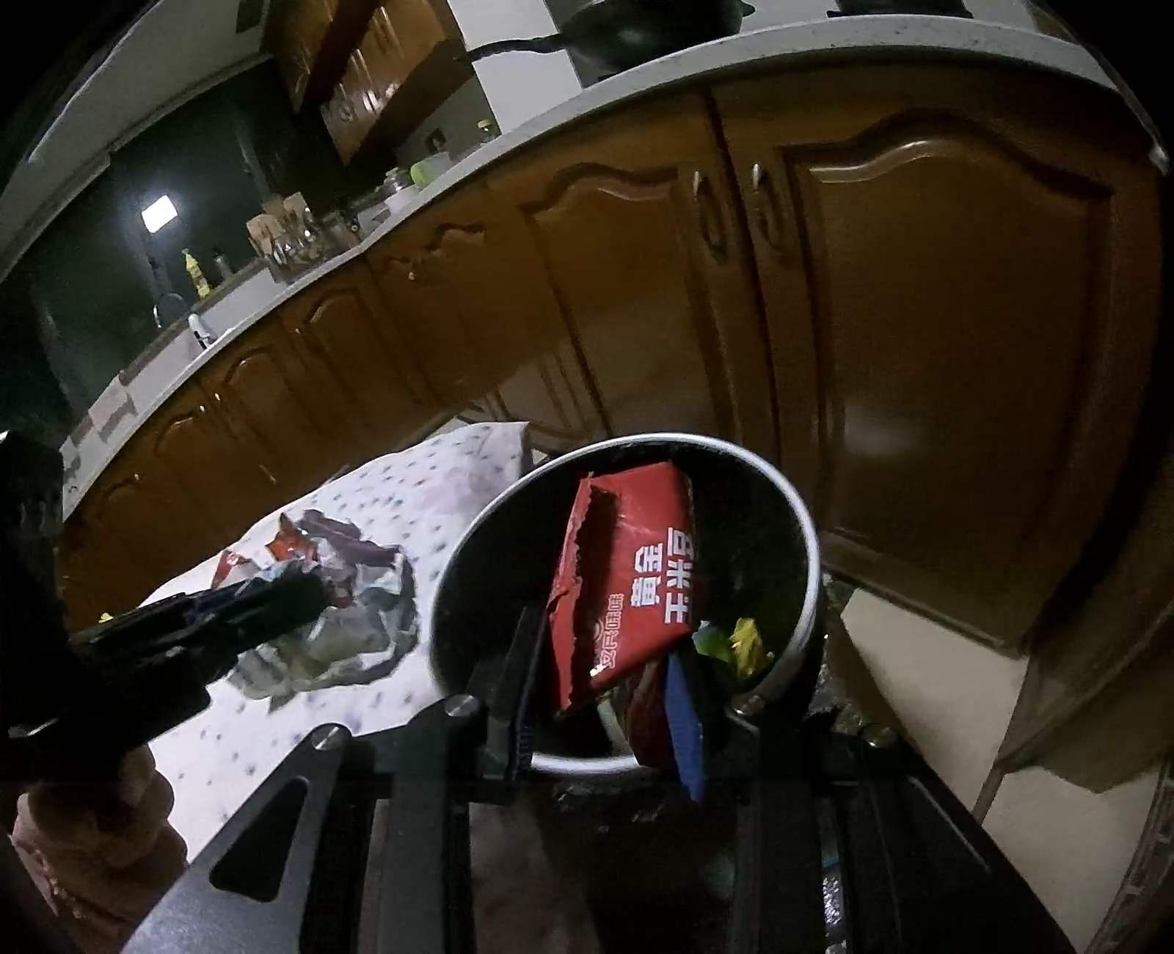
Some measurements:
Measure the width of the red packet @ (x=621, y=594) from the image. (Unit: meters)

0.036 m

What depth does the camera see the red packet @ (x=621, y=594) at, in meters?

0.111 m

